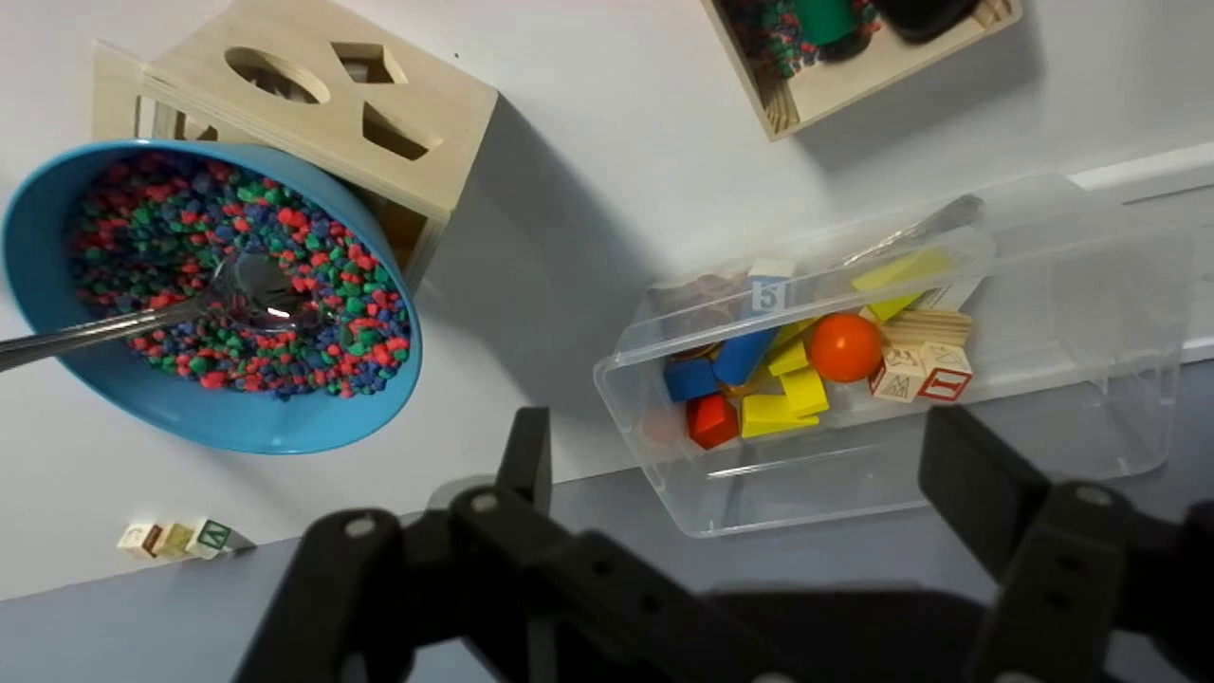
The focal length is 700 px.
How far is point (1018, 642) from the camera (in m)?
0.075
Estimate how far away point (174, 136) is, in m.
0.308
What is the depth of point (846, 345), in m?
0.500
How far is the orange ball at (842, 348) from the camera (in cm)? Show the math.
Actual span ≈ 5.3 cm
Endpoints: (806, 348), (883, 348)
Span in the image = 883 − 806 = 77 px
Distance from the camera = focal length × actual span ÷ span in the image = 700 × 5.3 ÷ 77 = 48.2 cm
